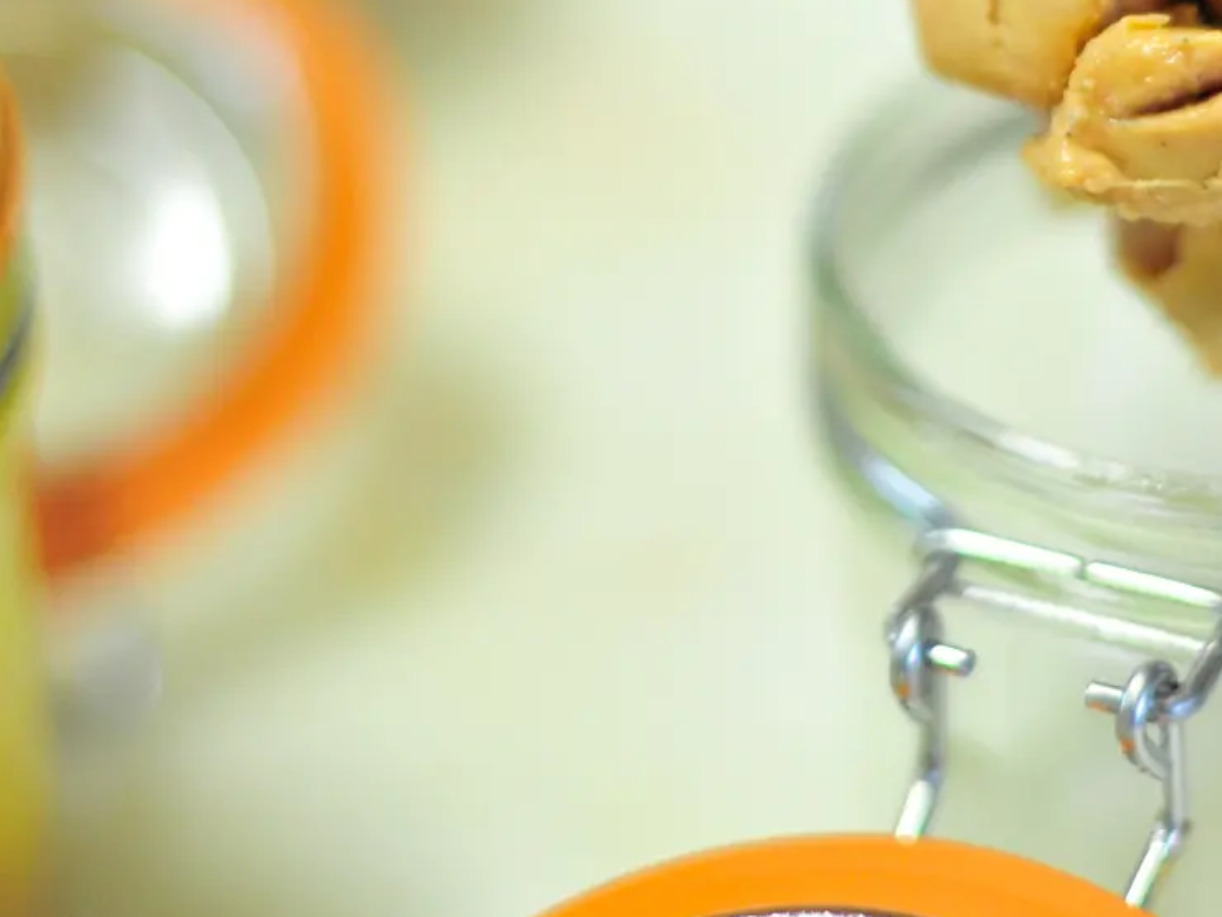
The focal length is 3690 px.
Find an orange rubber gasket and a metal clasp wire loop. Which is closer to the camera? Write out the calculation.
Orange rubber gasket: pixel (332, 166), depth ≈ 45.6 cm
Metal clasp wire loop: pixel (1125, 704), depth ≈ 33.1 cm
Compare the depths: 33.1 < 45.6
Closer: metal clasp wire loop
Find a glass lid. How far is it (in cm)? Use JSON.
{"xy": [164, 169], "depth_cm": 48.8}
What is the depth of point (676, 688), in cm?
40.8
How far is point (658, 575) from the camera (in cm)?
42.3
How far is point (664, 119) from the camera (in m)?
0.50
